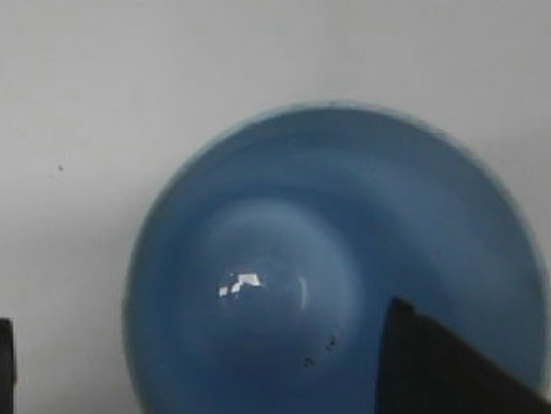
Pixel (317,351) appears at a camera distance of 0.20 metres.
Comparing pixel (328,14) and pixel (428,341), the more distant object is pixel (328,14).
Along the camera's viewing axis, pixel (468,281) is 0.18 metres out.
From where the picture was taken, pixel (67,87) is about 0.22 metres away.
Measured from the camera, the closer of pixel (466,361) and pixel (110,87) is pixel (466,361).
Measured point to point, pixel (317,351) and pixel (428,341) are 0.10 metres apart.
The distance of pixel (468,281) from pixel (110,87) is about 0.10 metres.
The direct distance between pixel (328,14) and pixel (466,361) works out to 0.15 metres.
